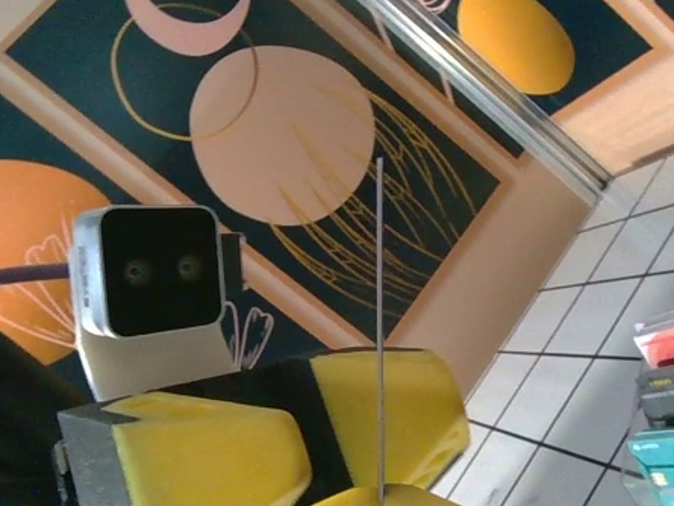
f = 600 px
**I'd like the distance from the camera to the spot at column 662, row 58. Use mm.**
666 millimeters

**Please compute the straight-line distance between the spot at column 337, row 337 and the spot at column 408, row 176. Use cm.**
25.1 centimeters

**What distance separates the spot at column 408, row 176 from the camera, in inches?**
33.9 inches

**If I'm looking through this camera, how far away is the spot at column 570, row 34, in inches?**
28.7 inches

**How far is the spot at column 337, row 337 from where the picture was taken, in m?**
0.805 meters

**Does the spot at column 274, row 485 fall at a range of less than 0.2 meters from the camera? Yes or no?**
yes

